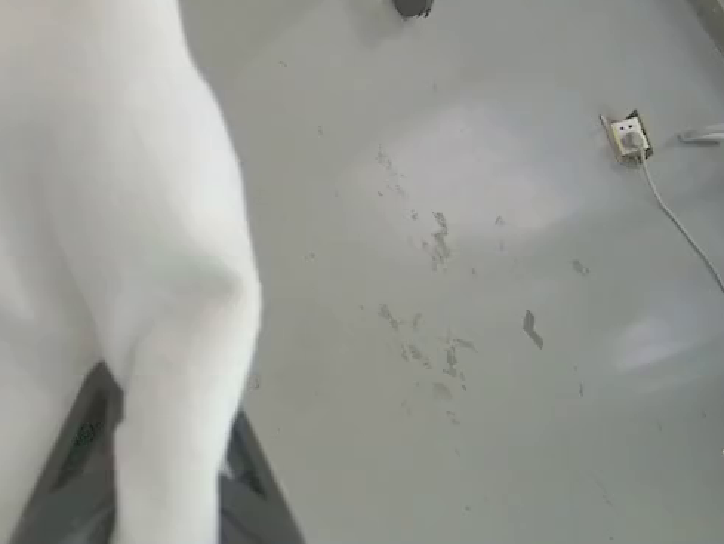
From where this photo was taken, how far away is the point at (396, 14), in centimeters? The point at (396, 14) sits about 124.7 cm away.
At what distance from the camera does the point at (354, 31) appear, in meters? Its depth is about 1.132 m.
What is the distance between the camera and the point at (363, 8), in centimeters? Around 118.1 cm.
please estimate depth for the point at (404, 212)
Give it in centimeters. It's 102.7 cm away.
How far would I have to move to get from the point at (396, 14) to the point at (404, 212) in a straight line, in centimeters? That's roughly 39.5 cm.
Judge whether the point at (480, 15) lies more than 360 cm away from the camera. No.
